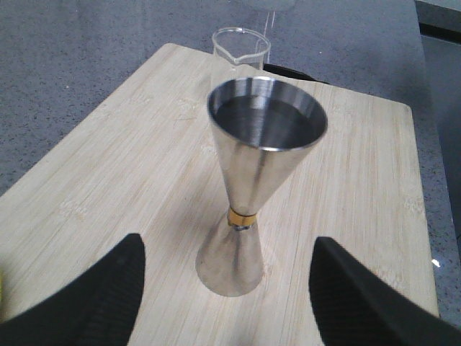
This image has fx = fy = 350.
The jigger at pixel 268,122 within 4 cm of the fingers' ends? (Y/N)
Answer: N.
